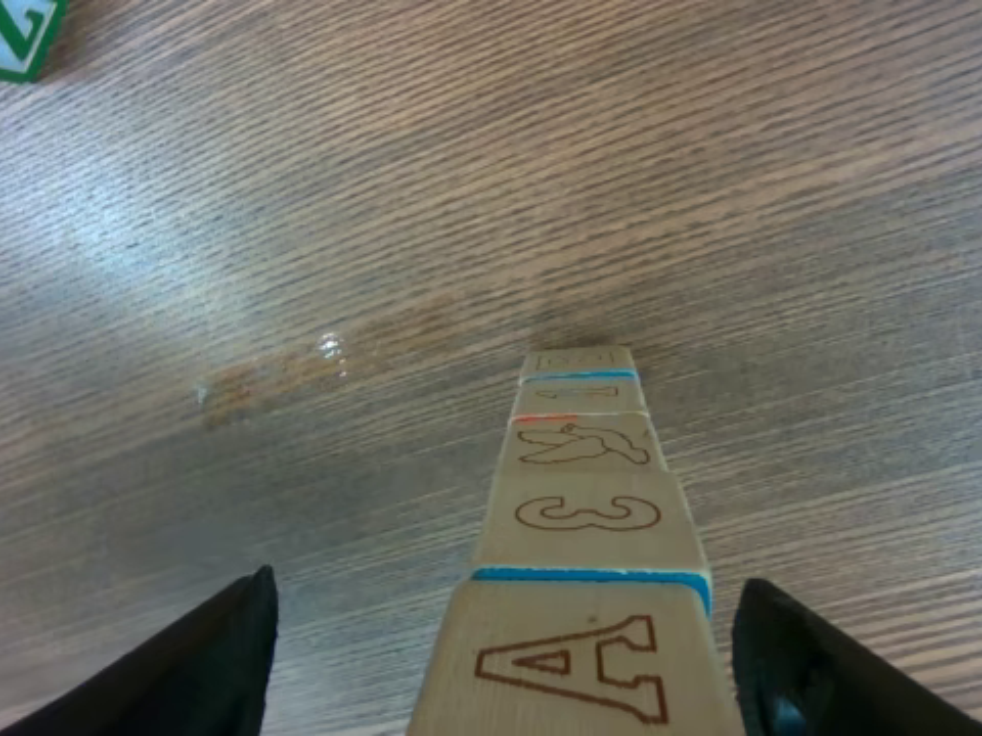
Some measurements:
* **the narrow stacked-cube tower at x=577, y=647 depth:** 67 mm.
